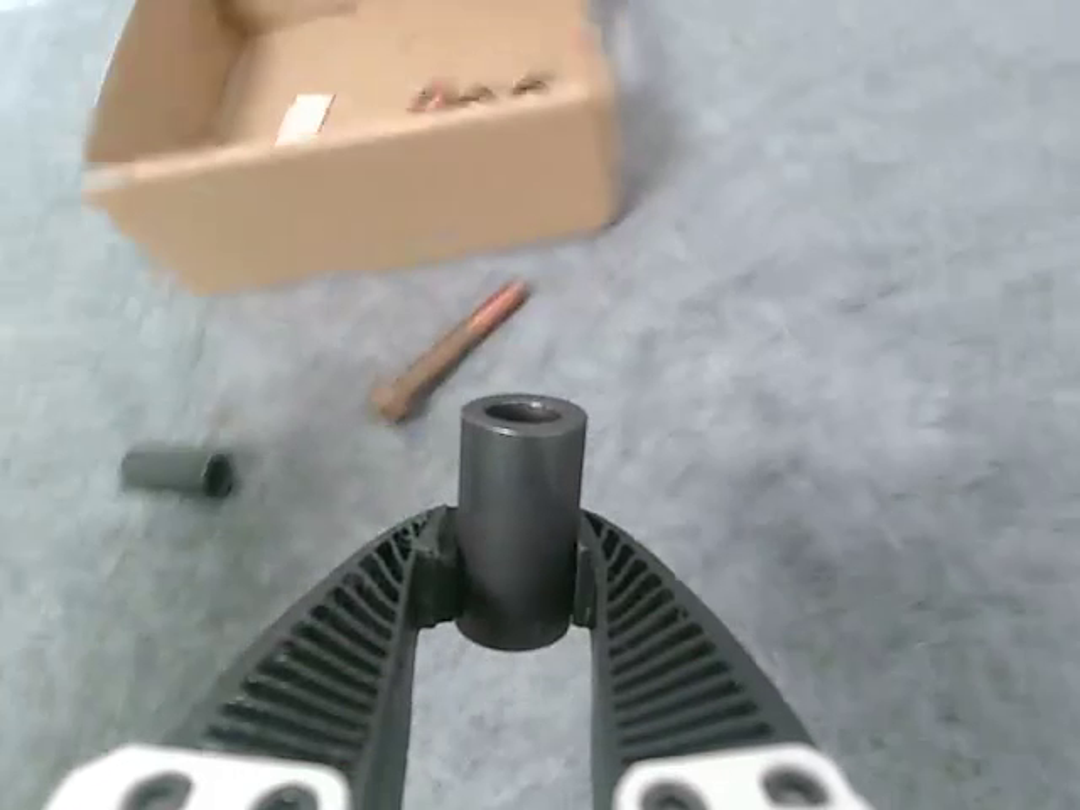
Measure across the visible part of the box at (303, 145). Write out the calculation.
True span ≈ 20.0 cm
Edges: (86, 145), (616, 145)
Apparent span = 616 - 86 = 530 px
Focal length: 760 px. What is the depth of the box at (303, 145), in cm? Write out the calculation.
Distance from the camera = focal length · true span / apparent span = 760 · 20.0 / 530 = 28.7 cm
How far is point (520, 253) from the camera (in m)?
0.31
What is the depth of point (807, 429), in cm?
25.6
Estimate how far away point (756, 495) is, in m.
0.25
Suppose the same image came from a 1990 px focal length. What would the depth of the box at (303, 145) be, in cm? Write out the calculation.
Distance from the camera = focal length · true span / apparent span = 1990 · 20.0 / 530 = 75.1 cm
